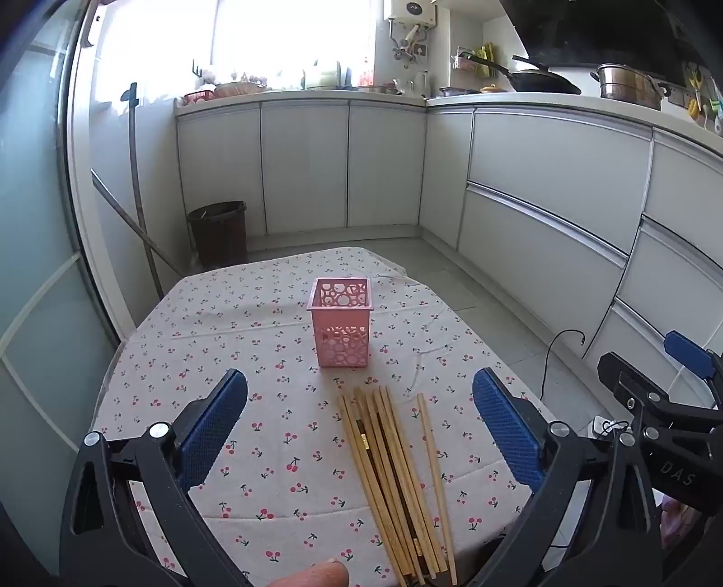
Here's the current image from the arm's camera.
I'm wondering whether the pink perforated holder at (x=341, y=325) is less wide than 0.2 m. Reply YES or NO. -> YES
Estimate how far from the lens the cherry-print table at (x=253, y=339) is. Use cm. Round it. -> about 42 cm
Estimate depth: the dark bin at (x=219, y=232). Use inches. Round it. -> about 37 in
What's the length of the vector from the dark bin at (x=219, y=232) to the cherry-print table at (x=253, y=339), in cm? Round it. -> about 72 cm
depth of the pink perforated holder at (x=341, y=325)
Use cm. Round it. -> about 34 cm
